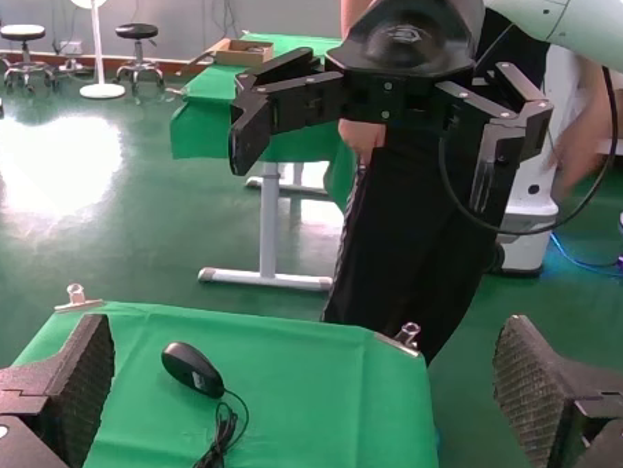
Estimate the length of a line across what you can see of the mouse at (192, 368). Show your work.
True span ≈ 10.0 cm
Edge pixels: (165, 348), (224, 392)
Span in the image = √((224 − 165)² + (392 − 348)²) = 74 px
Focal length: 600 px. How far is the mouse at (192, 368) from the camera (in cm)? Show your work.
Depth = focal length × true span ÷ span in the image = 600 × 10.0 ÷ 74 = 81.1 cm
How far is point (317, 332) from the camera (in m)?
0.92
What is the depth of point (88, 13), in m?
4.55
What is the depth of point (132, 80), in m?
4.53
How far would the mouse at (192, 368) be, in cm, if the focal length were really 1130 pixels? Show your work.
Depth = focal length × true span ÷ span in the image = 1130 × 10.0 ÷ 74 = 152.7 cm
